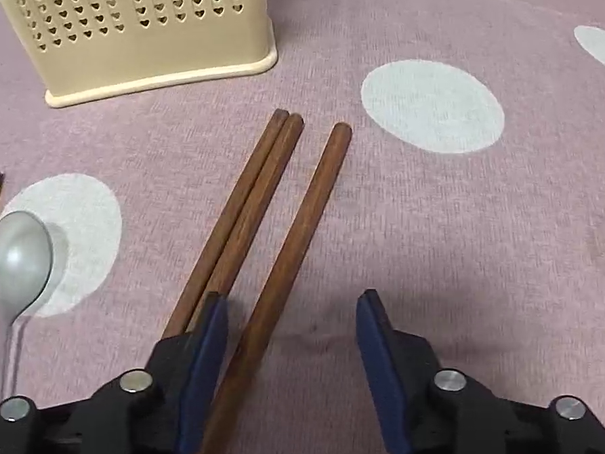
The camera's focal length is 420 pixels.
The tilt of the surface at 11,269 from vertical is 64 deg.
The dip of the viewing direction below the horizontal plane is 57 deg.
